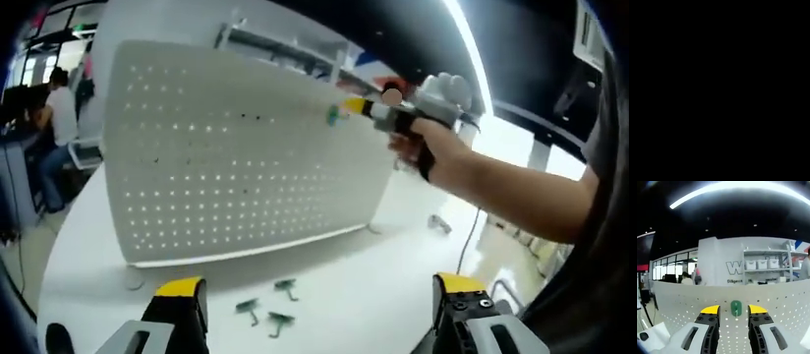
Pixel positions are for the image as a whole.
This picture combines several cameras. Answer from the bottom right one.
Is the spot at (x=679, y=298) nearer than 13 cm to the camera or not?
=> no
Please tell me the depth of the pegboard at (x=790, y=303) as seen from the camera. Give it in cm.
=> ~13 cm
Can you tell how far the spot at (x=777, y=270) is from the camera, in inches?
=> ~85 in
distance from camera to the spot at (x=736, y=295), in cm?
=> ~16 cm
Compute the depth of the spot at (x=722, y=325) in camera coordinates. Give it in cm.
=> ~17 cm
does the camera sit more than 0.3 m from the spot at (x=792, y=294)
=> no
